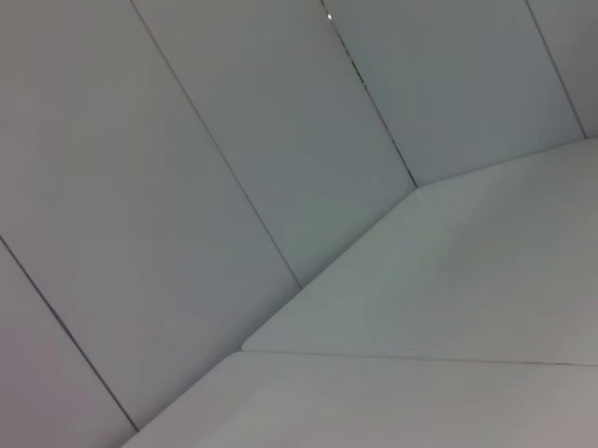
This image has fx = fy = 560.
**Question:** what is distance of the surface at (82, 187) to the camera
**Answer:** roughly 92.1 centimeters

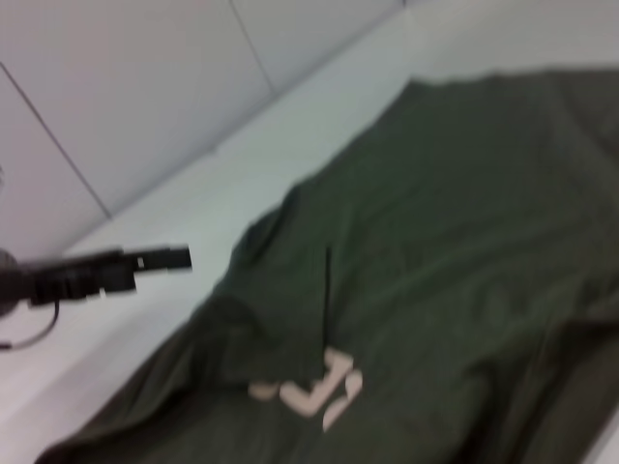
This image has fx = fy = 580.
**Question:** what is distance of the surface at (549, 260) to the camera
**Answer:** roughly 42.6 centimeters

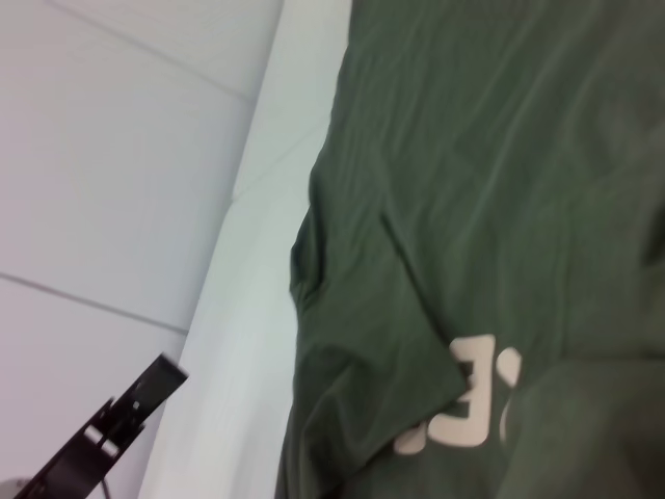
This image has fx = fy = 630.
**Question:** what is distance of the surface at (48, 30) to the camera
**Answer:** roughly 88.8 centimeters

